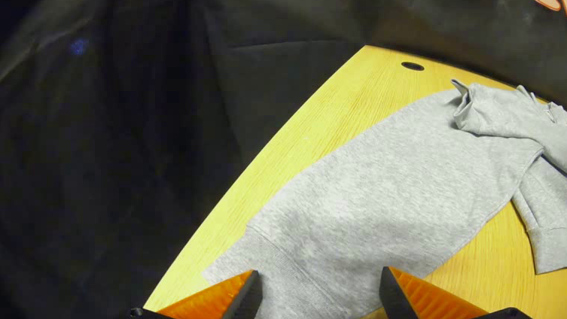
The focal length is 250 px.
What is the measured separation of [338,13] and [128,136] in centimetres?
55.8

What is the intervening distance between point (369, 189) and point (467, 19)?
21.72 inches

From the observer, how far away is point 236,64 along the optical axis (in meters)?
0.566

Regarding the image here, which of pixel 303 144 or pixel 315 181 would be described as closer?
pixel 315 181

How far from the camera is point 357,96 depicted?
0.333 m

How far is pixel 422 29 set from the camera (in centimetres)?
43.8

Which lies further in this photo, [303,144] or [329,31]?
[329,31]

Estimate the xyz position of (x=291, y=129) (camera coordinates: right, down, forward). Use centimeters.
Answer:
(0.9, -3.9, 27.5)

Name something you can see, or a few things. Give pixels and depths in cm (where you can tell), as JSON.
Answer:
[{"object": "grey sweatshirt", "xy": [399, 192], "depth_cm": 19.1}, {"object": "yellow wooden table", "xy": [519, 290]}]

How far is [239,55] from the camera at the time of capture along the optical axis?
0.551 metres

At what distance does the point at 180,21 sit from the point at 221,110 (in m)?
0.299

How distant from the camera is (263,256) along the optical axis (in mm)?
154

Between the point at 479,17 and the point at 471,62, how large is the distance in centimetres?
14.6

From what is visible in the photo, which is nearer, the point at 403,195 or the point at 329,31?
the point at 403,195

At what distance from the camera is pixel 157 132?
1.480 feet

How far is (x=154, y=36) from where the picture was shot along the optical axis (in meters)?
0.360

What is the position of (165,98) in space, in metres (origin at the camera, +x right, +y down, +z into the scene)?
(-0.250, -0.145, 0.447)

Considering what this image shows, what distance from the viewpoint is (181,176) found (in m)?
0.546
